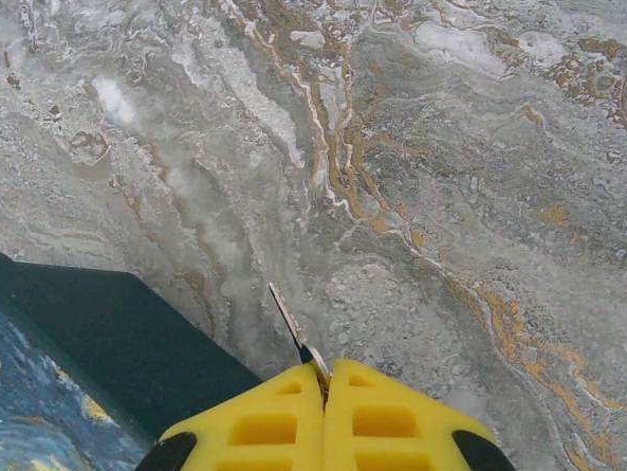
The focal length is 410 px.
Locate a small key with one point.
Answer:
[289, 320]

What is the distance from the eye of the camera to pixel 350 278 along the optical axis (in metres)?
0.16

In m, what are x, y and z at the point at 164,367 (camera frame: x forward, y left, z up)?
(0.122, 0.044, -0.039)

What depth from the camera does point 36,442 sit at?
0.10m

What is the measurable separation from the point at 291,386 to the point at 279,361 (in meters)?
0.08

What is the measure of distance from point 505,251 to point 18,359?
0.486 feet

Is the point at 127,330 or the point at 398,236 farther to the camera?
the point at 398,236

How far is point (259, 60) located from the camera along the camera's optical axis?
182 mm

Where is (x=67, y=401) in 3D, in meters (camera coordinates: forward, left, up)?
(0.092, 0.055, -0.037)

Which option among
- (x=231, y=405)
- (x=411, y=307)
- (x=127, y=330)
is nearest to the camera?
(x=231, y=405)

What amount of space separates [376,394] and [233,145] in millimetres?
132

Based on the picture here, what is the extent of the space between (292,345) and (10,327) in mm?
92

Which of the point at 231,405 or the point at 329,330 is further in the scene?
the point at 329,330

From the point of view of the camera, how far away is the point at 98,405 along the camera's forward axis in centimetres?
9.1

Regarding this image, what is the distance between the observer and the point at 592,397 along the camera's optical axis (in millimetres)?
134

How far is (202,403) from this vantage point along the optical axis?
116mm

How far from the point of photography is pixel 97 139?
0.641 feet

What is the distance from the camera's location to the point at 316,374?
85mm
